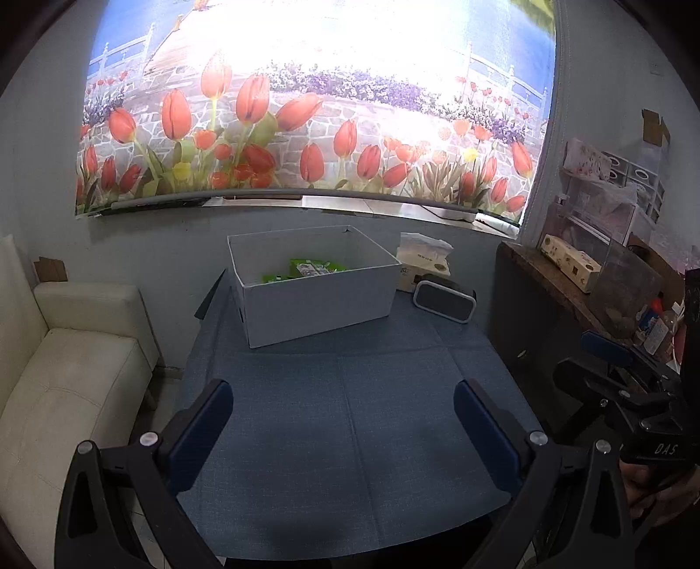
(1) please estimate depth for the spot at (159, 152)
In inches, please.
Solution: 19
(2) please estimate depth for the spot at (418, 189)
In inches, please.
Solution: 27
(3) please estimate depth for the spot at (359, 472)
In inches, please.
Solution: 11
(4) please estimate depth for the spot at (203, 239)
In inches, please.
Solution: 26
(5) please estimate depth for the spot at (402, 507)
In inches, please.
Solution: 10
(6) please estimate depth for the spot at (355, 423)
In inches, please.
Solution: 13
